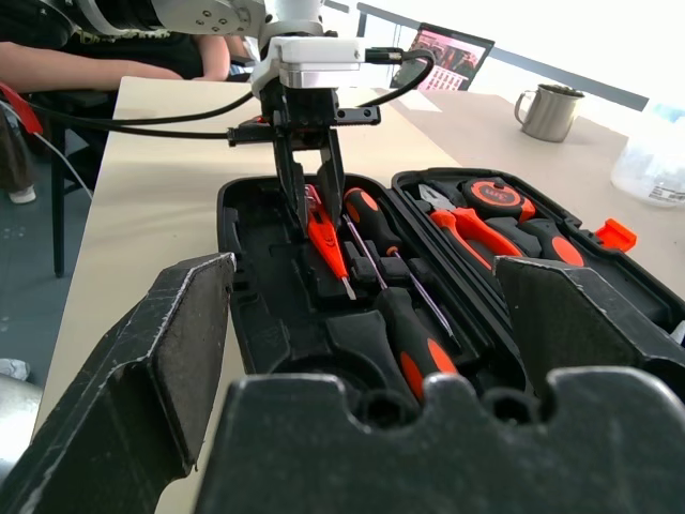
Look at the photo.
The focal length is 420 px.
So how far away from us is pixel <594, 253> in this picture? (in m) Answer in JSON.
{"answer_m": 0.336}
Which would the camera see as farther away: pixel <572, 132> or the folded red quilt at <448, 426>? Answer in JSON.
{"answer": null}
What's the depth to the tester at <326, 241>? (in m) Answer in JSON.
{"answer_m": 0.293}
